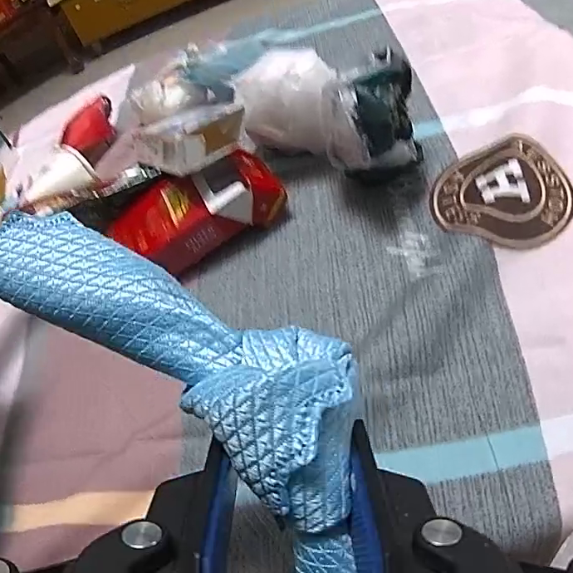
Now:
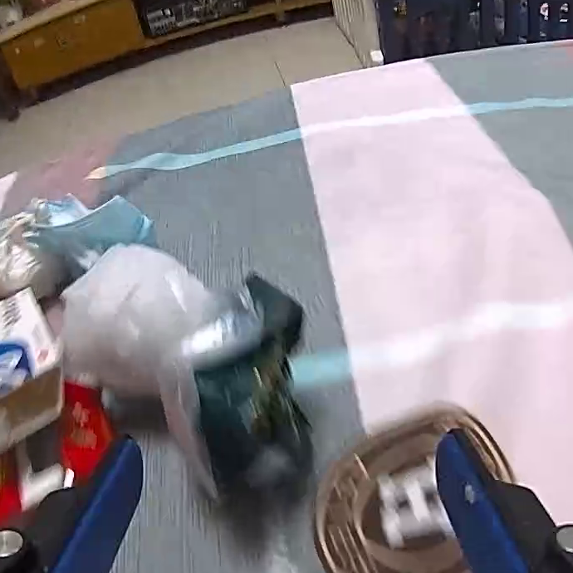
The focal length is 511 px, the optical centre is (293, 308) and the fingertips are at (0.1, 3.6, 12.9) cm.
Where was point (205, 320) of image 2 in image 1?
[348, 73]
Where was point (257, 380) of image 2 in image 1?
[391, 90]
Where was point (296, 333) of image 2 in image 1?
[408, 85]
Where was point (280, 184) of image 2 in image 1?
[372, 40]
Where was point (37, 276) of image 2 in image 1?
[188, 102]
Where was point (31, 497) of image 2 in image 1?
[218, 204]
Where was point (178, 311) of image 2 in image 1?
[326, 75]
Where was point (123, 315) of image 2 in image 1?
[286, 79]
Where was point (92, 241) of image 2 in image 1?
[237, 69]
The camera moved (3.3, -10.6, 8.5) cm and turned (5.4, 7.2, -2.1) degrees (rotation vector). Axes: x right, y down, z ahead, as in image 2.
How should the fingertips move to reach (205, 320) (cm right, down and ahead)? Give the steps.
Same point in image 1: (348, 73)
Lens distortion: too large to triangulate
Depth by eye ~ 18.3 cm
Right of the camera = (x - centre x) * depth / focal length = (205 - 293) * 18.3 / 511 = -3.2 cm
Down from the camera = (y - centre y) * depth / focal length = (320 - 308) * 18.3 / 511 = 0.4 cm
From the fingertips = (right, down, depth) - fingertips = (-3.2, 0.4, 18.3) - (0.1, 3.6, 12.9) = (-3.3, -3.2, 5.4) cm
Between the fingers? no
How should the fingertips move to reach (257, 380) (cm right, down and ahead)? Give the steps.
Same point in image 1: (391, 90)
Lens distortion: too large to triangulate
Depth by eye ~ 16.0 cm
Right of the camera = (x - centre x) * depth / focal length = (257 - 293) * 16.0 / 511 = -1.1 cm
Down from the camera = (y - centre y) * depth / focal length = (380 - 308) * 16.0 / 511 = 2.3 cm
From the fingertips = (right, down, depth) - fingertips = (-1.1, 2.3, 16.0) - (0.1, 3.6, 12.9) = (-1.2, -1.3, 3.1) cm
Between the fingers? no
